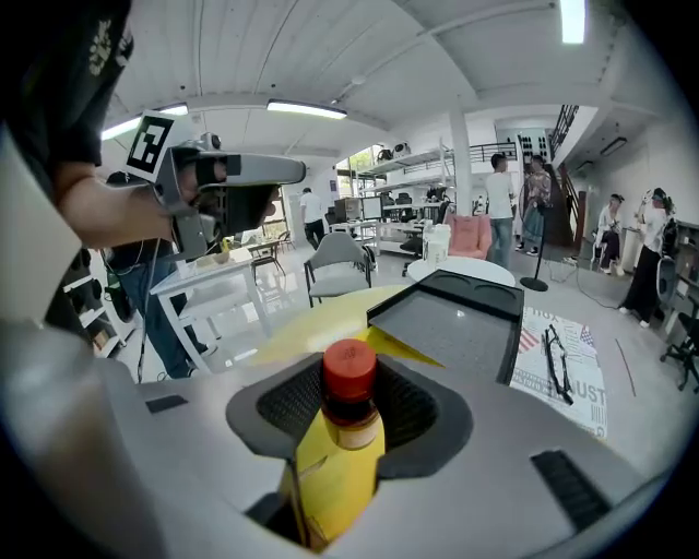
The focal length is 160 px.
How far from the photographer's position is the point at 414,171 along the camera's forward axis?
6.735m

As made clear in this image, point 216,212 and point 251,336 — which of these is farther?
point 251,336

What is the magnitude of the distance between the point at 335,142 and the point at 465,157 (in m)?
3.313

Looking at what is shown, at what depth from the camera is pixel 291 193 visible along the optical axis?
530.5 cm

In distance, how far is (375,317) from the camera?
0.260 metres

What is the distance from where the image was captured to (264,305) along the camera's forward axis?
215.0 cm

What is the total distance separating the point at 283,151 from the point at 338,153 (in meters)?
1.639

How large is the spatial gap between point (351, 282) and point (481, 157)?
894.7 centimetres

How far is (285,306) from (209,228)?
2.118m

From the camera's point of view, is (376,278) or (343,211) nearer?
(376,278)

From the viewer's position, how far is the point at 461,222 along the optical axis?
2.060 metres

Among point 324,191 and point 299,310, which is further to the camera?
point 324,191

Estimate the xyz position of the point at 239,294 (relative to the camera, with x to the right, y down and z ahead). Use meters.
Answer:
(-0.698, 0.121, 0.935)

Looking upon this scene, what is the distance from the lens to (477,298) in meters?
0.252

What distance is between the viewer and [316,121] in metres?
2.603

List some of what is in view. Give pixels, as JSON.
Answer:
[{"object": "bottle", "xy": [347, 399]}, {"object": "lid", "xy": [350, 369]}]

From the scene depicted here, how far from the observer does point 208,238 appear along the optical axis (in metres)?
0.140

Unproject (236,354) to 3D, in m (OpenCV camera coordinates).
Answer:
(-1.042, 0.729, 1.265)
